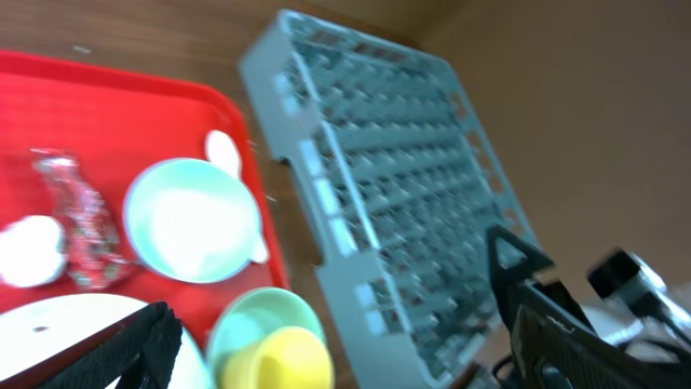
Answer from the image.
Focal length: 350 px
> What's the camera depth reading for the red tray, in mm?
361 millimetres, roughly.
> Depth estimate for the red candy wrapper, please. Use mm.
The depth is 278 millimetres.
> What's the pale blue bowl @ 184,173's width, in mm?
Best guess: 118 millimetres.
